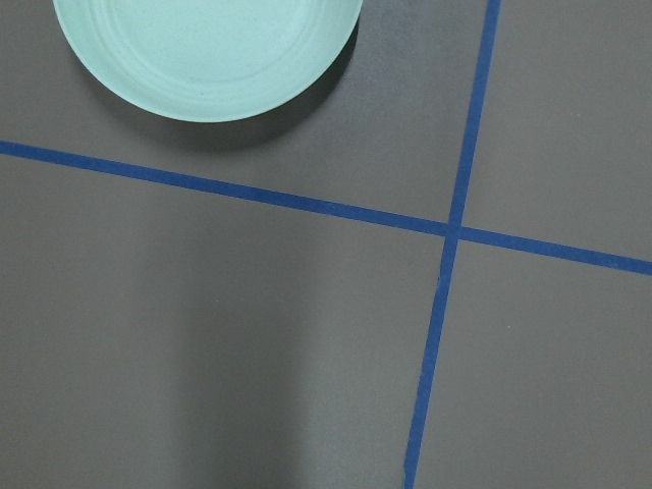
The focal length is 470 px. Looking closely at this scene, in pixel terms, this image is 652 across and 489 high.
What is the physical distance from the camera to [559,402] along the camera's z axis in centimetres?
37.3

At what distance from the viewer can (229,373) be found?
14.74 inches

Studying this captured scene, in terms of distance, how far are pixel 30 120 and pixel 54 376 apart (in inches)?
8.03

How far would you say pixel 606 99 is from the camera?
0.37 m

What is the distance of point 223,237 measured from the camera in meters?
0.37

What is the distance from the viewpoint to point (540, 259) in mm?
372

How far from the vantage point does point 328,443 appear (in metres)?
0.37

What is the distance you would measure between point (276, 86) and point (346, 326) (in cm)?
19.6

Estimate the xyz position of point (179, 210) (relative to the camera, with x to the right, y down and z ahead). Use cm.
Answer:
(-11.6, -2.6, 37.2)

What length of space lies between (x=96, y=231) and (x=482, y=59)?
1.100ft

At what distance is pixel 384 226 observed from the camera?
37.3cm

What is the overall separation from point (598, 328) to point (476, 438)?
13.1cm

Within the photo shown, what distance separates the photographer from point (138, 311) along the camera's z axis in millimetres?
374

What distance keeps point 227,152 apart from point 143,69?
0.285 feet

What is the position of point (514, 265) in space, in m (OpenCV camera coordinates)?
(0.150, 0.018, 0.373)

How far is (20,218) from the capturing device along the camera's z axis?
37.3 cm

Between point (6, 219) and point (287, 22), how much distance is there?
0.27 metres

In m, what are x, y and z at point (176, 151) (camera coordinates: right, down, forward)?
(-0.118, -0.072, 0.370)
